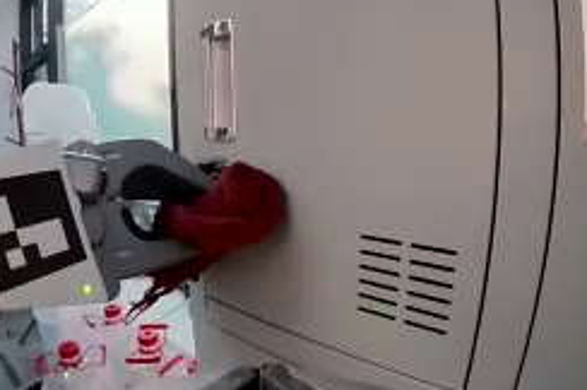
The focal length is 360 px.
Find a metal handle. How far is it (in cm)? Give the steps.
Position in the image: (220, 32)
Opposite edges: (216, 22), (221, 140)
Size in the image = √((221 - 216)² + (140 - 22)²) = 118 px
Physical size ≈ 10.7 cm
Depth = focal length · physical size / size in the image = 360 · 10.7 / 118 = 32.6 cm
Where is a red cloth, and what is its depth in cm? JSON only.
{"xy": [236, 213], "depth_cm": 26.1}
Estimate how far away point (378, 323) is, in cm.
24.7
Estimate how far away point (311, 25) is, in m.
0.250
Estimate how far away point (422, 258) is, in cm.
22.1
